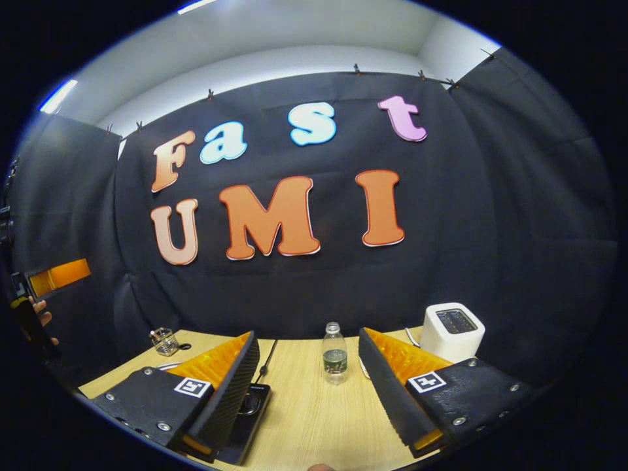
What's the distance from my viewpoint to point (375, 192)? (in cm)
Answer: 72.3
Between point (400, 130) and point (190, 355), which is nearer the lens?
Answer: point (190, 355)
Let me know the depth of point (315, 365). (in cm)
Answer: 51.1
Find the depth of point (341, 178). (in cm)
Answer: 72.2
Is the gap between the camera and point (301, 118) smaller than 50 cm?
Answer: no
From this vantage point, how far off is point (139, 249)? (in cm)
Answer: 71.7
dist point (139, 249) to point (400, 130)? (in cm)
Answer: 130.0
